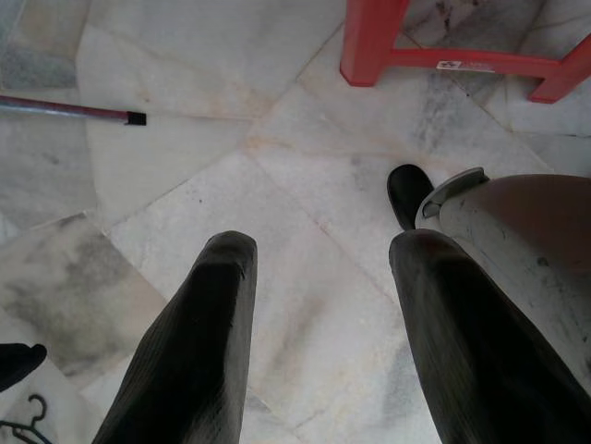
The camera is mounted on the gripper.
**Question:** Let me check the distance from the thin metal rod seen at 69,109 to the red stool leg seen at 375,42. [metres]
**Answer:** 0.466 metres

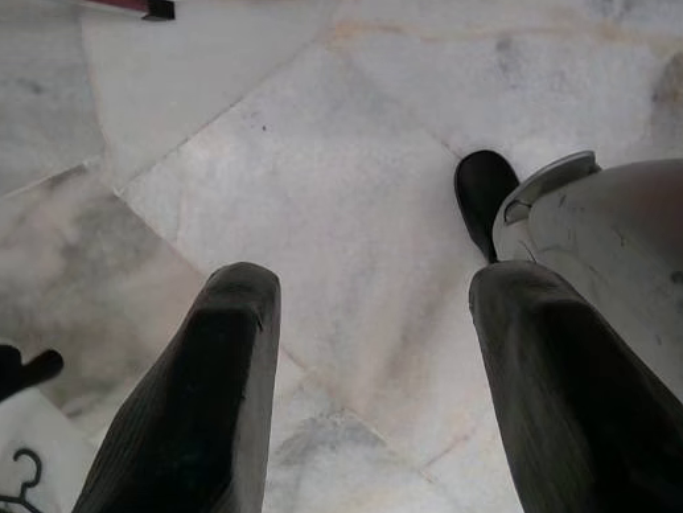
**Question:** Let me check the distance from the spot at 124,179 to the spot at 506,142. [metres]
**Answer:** 0.457 metres

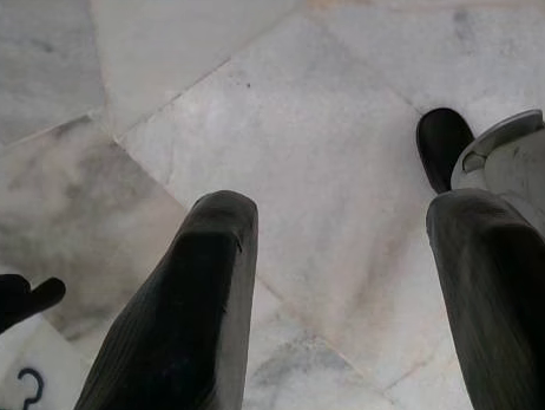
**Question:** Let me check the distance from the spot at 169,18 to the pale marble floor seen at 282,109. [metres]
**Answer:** 0.196 metres

